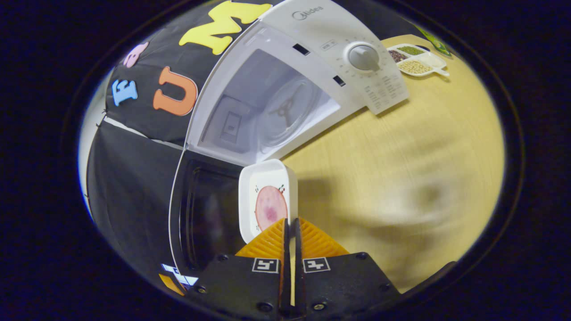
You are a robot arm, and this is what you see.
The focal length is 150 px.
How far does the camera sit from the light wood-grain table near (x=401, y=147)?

0.157 m

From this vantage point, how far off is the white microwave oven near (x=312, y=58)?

0.128 m

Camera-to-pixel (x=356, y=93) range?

0.182 m

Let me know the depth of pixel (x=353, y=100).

0.196 m

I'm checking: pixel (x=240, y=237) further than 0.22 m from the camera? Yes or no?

Yes

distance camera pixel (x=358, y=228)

0.173 m

